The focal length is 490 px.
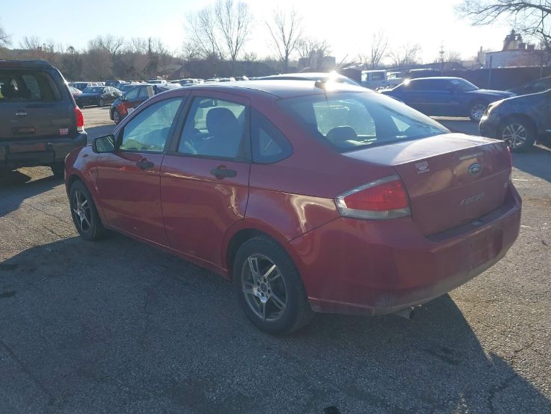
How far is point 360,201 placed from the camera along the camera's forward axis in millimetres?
2737

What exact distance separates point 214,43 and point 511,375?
8216cm

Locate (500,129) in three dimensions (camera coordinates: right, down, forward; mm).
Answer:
(4889, -1680, 10645)

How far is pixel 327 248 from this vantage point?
2.86 metres

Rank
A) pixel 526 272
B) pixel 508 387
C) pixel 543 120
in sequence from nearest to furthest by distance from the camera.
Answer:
pixel 508 387 < pixel 526 272 < pixel 543 120

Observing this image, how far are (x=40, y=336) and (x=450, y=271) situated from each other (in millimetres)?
2855

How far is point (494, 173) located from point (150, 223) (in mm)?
2828

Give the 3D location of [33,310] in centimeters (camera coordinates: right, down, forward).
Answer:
(-194, 83, 395)

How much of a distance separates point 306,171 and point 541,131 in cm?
915

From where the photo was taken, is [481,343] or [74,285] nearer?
[481,343]

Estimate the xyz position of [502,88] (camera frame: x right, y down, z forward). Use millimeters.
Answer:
(14222, -7398, 30706)

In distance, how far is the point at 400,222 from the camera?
2748 millimetres

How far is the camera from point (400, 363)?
3029mm

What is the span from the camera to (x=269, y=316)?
11.2 ft

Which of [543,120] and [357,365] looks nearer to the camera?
[357,365]

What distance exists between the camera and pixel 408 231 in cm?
275

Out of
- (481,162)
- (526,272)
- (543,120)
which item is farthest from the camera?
(543,120)

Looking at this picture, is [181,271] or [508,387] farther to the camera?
[181,271]

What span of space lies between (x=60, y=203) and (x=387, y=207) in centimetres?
604

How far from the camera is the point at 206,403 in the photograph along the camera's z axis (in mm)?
2724

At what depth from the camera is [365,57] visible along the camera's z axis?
2988 inches

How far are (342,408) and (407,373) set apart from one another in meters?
0.53

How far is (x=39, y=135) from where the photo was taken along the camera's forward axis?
8138 mm
